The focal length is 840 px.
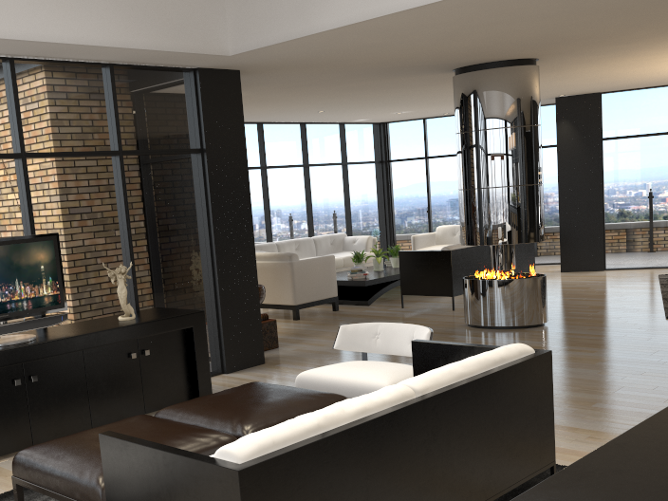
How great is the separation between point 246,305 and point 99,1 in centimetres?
299

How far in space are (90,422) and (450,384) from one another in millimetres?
3297

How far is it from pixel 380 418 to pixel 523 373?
1046 millimetres

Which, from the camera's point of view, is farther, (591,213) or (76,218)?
(591,213)

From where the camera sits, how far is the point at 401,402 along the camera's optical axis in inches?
129

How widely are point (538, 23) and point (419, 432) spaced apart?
4.39 m

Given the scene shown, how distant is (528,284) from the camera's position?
8.80 meters

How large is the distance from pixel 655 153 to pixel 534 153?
5203 millimetres

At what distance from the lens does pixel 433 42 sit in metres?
7.16

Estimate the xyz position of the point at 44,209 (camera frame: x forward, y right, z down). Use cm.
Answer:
(639, -223, -32)

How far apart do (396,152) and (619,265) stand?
454 centimetres

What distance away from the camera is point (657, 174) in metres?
13.1

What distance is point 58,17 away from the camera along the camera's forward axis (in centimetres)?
580

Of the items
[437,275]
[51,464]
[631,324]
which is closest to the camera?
[51,464]

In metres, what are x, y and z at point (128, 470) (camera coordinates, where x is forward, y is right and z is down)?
(3.00, -0.76, 0.81)

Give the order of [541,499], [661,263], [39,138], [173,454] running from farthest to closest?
[661,263] → [39,138] → [173,454] → [541,499]

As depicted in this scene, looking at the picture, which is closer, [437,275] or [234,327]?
[234,327]

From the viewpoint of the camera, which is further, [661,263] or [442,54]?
[661,263]

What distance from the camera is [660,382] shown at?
20.5 ft

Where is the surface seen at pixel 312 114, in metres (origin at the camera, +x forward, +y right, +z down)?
(12.82, -0.33, -2.04)

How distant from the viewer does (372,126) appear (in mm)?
15558

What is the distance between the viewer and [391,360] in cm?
772

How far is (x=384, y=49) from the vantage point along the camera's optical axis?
24.1 ft
